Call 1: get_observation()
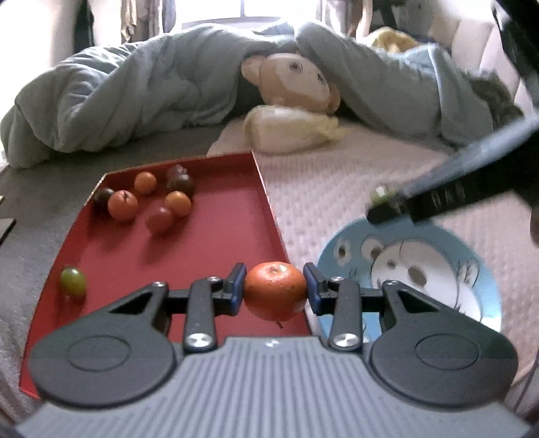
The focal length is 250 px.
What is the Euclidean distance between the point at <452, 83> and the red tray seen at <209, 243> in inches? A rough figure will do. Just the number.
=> 27
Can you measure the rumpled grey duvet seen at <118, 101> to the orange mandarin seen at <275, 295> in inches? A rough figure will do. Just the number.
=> 19
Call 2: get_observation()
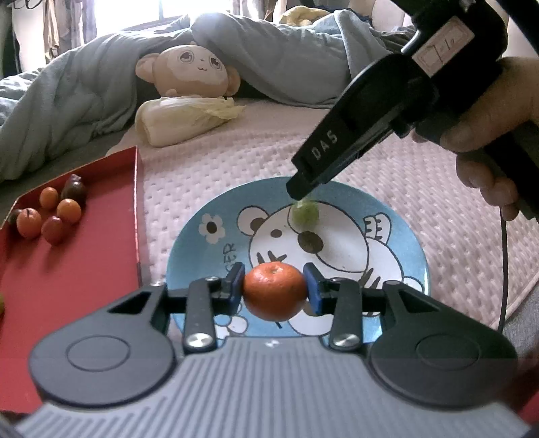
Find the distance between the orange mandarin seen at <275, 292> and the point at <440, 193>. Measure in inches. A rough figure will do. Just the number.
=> 11
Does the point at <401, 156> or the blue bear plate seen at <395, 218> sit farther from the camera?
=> point at <401, 156>
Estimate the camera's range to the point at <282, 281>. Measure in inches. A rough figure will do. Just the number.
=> 5
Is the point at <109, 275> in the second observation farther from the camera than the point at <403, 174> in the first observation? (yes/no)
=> No
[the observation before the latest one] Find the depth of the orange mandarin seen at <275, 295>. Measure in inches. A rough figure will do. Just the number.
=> 5
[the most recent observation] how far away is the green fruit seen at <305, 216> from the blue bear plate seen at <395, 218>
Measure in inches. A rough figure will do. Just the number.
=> 3
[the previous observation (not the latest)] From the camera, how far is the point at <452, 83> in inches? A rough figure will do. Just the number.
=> 19
